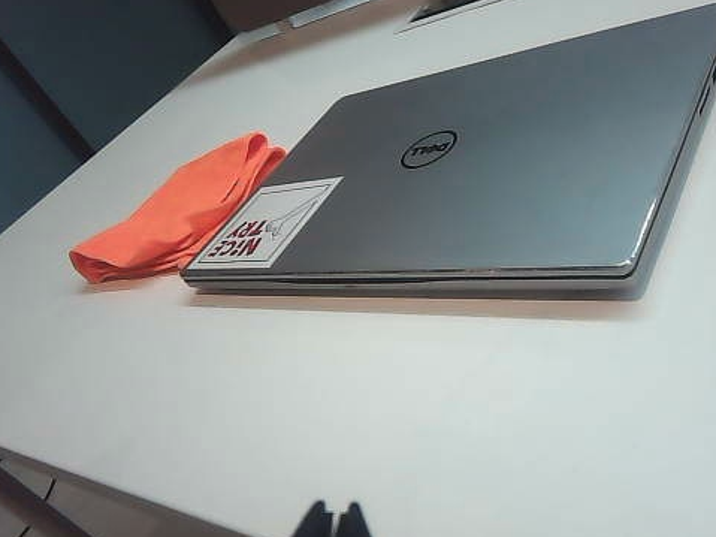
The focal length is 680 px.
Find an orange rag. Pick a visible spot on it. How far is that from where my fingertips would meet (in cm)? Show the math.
Where the fingertips would meet: at (338, 531), depth ≈ 9.6 cm
Orange rag: at (181, 216), depth ≈ 58.4 cm
Forward = object depth - fingertip depth = 58.4 - 9.6 = 48.8 cm
Right of the fingertips ≈ -18.0 cm
Down from the fingertips ≈ -8.1 cm
Straight-line distance = √(forward² + right² + down²) = √(48.8² + (-18.0)² + (-8.1)²) = 52.6 cm
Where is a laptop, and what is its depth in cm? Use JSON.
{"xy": [523, 172], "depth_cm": 36.2}
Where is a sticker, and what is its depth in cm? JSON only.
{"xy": [259, 232], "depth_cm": 46.2}
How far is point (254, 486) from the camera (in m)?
0.306
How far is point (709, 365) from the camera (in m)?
0.244
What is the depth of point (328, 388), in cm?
33.5
